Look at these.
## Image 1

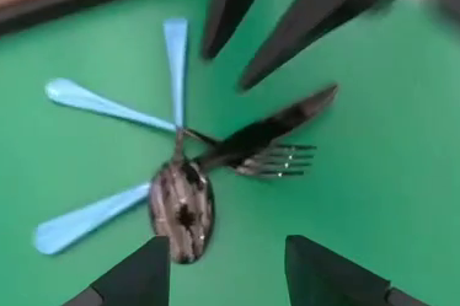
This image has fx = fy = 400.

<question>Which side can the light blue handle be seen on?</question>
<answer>left</answer>
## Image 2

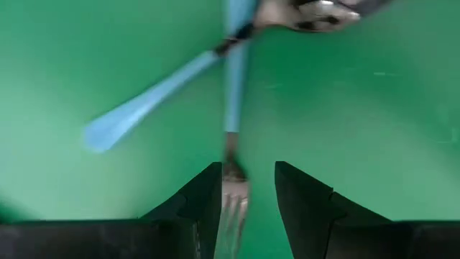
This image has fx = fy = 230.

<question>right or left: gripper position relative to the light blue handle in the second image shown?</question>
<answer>right</answer>
